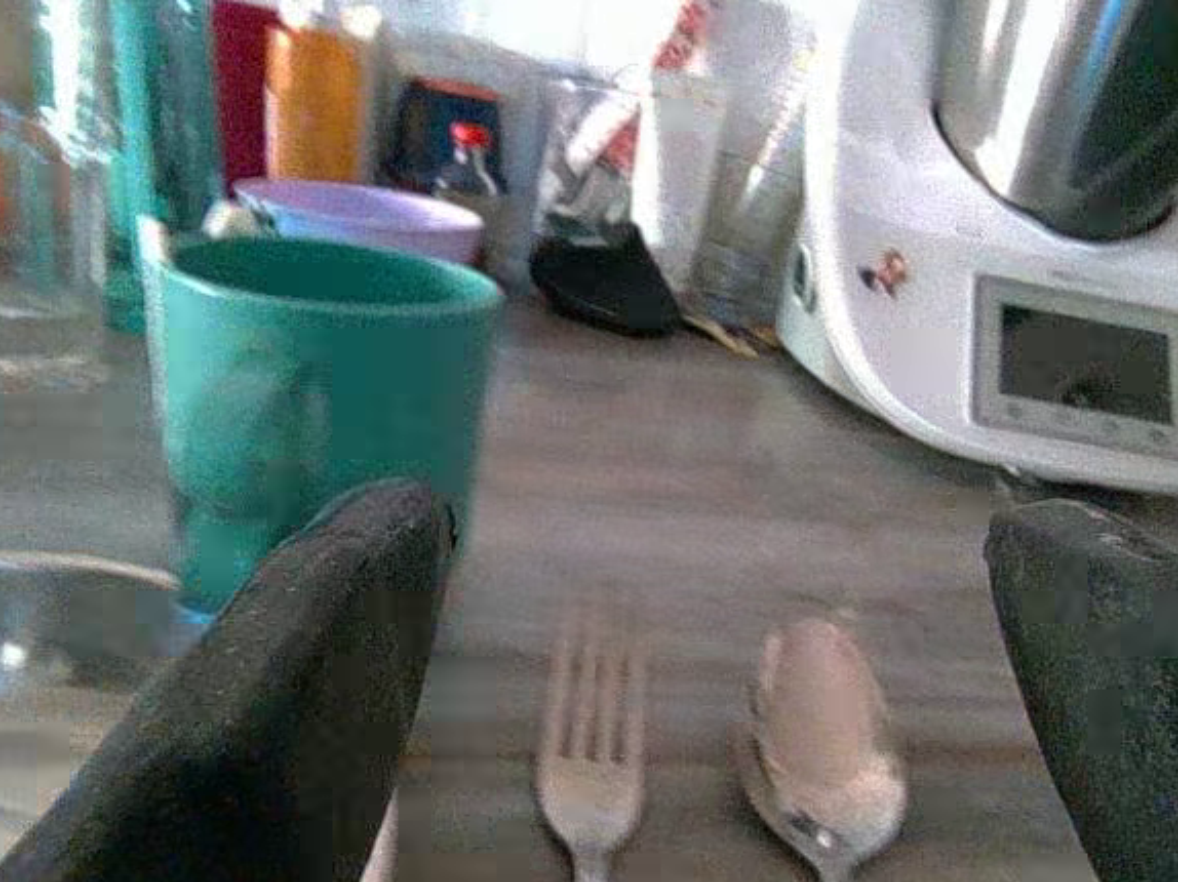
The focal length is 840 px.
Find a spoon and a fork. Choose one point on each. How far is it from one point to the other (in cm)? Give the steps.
Spoon: pixel (826, 747), depth ≈ 19.6 cm
Fork: pixel (585, 788), depth ≈ 18.5 cm
Difference in the image plane ≈ 5.6 cm
Depth difference = 19.6 - 18.5 = 1.1 cm
Straight-line distance = √(difference in the image plane² + depth difference²) = √(5.6² + 1.1²) = 5.7 cm
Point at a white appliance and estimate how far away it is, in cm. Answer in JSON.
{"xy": [1039, 286], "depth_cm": 43.8}
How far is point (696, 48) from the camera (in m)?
0.598
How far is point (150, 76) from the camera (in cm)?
36.3
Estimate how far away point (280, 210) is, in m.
0.442
